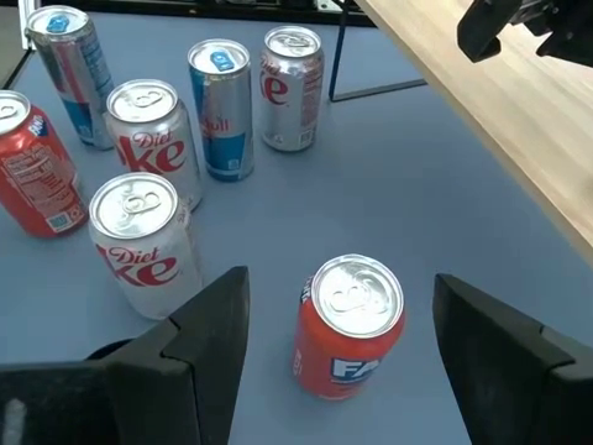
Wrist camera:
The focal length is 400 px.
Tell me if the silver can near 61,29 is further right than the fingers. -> Nope.
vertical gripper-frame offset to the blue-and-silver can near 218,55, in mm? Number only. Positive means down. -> -72
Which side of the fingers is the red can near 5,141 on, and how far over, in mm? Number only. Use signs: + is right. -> -235
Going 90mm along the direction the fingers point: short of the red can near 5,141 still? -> Yep.
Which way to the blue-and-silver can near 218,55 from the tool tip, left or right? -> left
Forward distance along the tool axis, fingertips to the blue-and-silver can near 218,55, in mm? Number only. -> 282
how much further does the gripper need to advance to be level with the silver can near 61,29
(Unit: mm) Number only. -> 297
